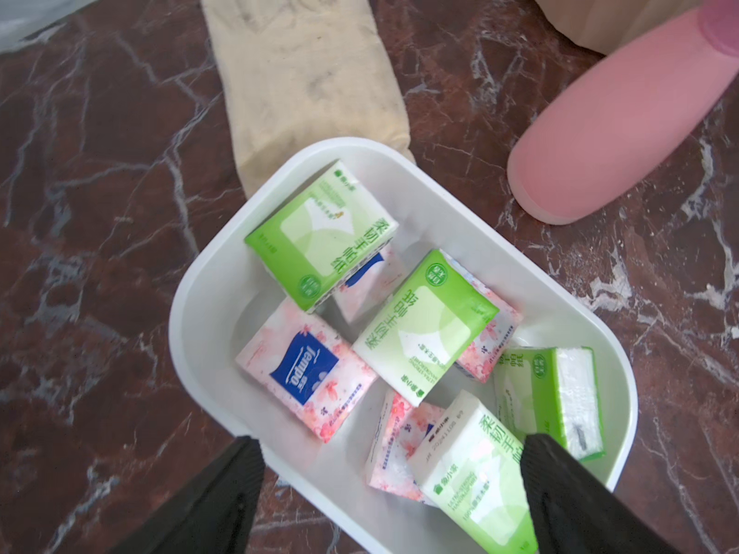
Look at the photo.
To swap the green-and-white pack at (333, 227) and the green pack at (545, 379), which way should someone at the camera slide the green pack at (545, 379), right or left?
Left.
Which direction should the green-and-white pack at (333, 227) be nudged, right or left, to bring it sideways toward the green pack at (545, 379) in the picture?
Right.
If this photo were rotated 180 degrees, would the white storage box at (228, 295) end up left of centre?
No.
If your eyes travel up the frame, which of the green pack at (545, 379) or the green-and-white pack at (333, 227) is the final one they meet?
The green-and-white pack.
